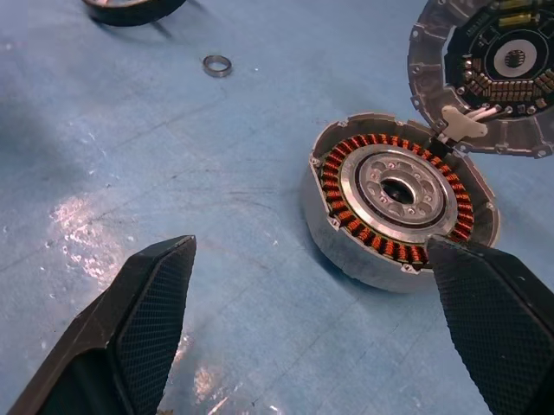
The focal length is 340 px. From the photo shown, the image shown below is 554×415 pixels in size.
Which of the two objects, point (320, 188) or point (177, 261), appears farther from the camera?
point (320, 188)

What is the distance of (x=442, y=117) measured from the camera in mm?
180

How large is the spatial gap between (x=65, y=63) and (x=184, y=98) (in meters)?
0.087

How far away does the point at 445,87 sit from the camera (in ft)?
0.571

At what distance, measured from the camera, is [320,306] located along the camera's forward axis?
17.5cm

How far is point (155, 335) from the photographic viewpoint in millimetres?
72

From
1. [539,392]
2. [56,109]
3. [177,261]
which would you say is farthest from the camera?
[56,109]

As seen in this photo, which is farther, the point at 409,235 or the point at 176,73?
the point at 176,73

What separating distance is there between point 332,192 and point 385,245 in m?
0.036

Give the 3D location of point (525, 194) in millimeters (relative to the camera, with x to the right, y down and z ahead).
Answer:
(187, -10, 252)

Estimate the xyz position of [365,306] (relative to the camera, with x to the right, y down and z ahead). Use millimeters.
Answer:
(48, 51, 178)

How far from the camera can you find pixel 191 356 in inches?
5.87

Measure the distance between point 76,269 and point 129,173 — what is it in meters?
0.062

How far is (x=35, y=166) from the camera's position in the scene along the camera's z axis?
188 mm

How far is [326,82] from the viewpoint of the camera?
29.0cm

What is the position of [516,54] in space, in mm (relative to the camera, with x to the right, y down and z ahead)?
(109, -69, 152)

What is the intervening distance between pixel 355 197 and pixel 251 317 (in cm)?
7.8

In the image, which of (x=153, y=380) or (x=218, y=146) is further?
(x=218, y=146)

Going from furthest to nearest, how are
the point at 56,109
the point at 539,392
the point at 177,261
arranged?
the point at 56,109
the point at 177,261
the point at 539,392

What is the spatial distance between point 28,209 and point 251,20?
25.4 centimetres

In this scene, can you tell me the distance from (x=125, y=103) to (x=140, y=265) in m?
0.184

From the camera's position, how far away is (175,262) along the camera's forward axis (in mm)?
87

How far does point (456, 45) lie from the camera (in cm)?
16.3
